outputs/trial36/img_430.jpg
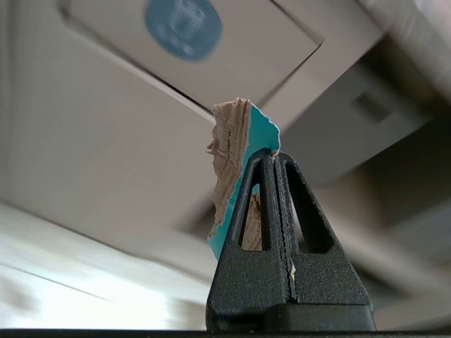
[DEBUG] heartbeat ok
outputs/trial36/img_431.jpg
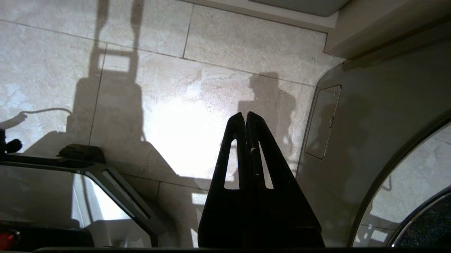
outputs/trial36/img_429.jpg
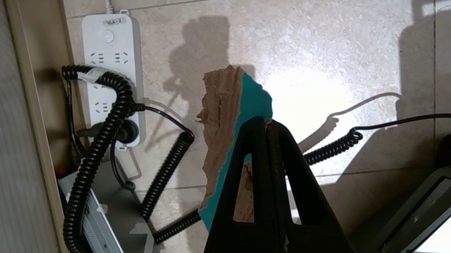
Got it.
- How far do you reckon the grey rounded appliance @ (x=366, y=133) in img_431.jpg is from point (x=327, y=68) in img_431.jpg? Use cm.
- Around 30.2 cm.
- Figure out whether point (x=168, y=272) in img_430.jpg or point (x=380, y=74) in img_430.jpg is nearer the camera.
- Point (x=380, y=74) in img_430.jpg.
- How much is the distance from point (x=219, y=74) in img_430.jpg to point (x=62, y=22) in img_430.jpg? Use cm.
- Straight line: 22.1 cm.
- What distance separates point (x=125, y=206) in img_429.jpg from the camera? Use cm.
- Looks like 56.7 cm.
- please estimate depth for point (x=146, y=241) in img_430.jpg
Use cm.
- Around 80.4 cm.
